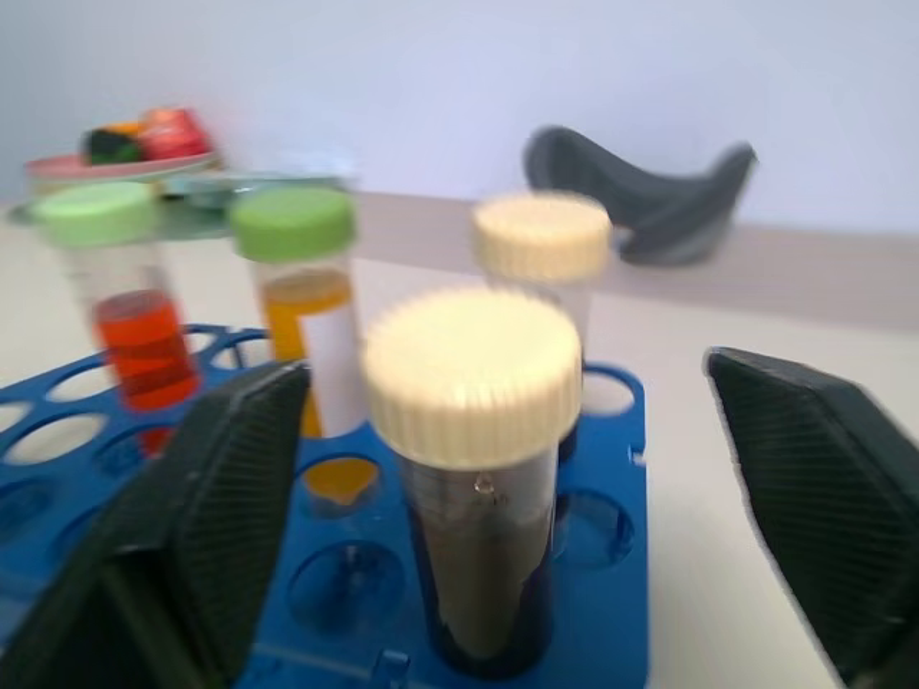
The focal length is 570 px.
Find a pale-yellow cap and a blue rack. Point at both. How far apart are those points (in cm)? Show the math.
Pale-yellow cap: at (470, 366), depth: about 8.7 cm
Blue rack: at (342, 617), depth: about 13.2 cm
Offset across the image: about 6.7 cm
Depth offset = 13.2 - 8.7 = 4.5 cm
Straight-line distance = sqrt(offset across the image^2 + depth offset^2) = sqrt(6.7^2 + 4.5^2) = 8.1 cm
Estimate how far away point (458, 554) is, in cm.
10.6
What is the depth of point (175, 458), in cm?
6.3
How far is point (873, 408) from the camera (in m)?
0.068
